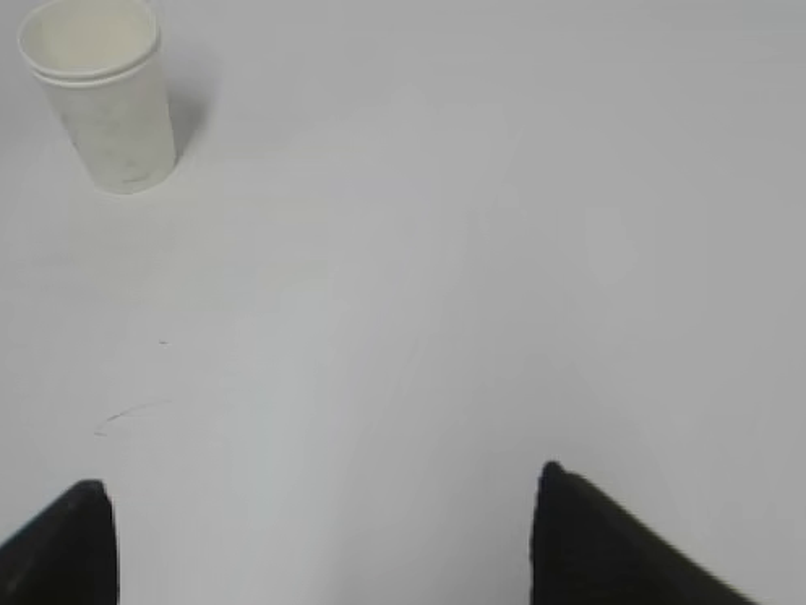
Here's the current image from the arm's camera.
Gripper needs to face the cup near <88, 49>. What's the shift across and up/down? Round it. 12 cm left and 5 cm up, then it's aligned.
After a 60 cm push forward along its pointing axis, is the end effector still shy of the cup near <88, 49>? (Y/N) N
